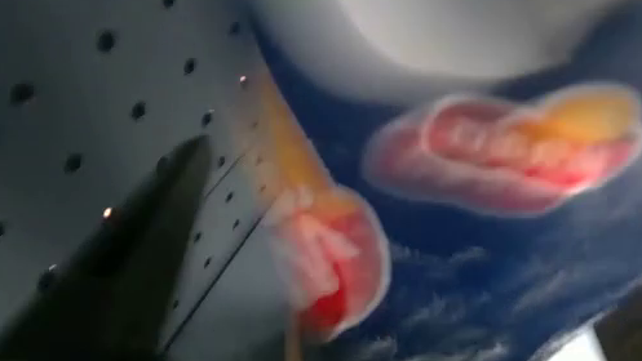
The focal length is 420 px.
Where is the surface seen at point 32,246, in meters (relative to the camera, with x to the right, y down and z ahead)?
(-0.080, 0.019, 0.120)

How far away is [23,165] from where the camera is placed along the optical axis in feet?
0.366

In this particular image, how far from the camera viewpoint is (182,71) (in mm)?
151

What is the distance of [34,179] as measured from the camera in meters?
0.115

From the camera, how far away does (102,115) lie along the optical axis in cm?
12.8

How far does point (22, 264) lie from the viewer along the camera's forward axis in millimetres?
119

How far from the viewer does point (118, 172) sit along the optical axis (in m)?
0.139

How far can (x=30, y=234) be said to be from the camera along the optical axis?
118 mm

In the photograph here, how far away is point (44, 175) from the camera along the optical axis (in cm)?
11.7

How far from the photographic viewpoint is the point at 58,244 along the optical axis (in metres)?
0.127

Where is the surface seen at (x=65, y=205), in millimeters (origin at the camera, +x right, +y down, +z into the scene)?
(-74, 7, 125)
